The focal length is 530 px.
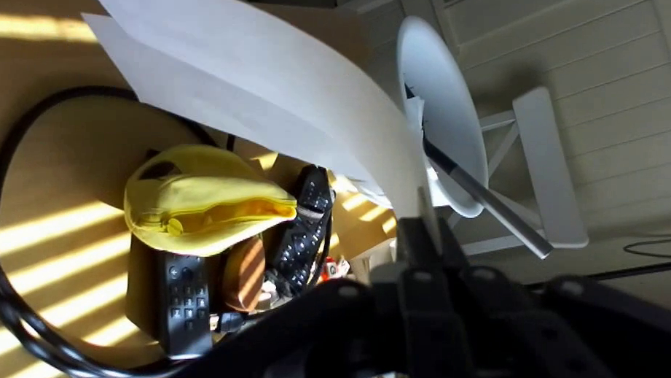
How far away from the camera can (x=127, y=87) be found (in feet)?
1.516

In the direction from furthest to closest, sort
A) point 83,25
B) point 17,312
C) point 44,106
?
point 83,25, point 44,106, point 17,312

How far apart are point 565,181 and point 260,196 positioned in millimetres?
1072

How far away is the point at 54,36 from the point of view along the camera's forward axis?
41.4 centimetres

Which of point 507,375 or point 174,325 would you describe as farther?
point 174,325

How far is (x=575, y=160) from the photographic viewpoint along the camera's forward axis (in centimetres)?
140.6

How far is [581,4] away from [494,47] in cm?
22.6

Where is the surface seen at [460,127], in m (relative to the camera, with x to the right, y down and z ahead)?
(0.183, -0.090, 0.785)

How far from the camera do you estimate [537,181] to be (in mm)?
1389

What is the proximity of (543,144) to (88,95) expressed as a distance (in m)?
1.204

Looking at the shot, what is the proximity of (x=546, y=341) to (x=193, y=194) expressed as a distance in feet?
1.154

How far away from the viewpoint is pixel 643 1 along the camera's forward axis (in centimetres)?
127.9

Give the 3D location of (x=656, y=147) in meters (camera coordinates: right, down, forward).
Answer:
(0.786, -0.103, 1.320)

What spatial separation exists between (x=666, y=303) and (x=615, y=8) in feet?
2.447

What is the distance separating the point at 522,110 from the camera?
4.603 feet

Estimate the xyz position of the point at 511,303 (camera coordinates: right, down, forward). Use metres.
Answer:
(0.038, 0.025, 0.115)

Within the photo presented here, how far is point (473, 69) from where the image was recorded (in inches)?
58.24

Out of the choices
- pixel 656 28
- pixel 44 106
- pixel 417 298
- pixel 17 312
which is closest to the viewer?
pixel 417 298

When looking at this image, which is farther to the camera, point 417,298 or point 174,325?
point 174,325

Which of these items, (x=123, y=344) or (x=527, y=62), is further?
(x=527, y=62)

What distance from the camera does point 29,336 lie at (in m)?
0.341

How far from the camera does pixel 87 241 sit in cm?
39.7

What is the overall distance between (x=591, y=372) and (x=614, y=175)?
144.8 centimetres
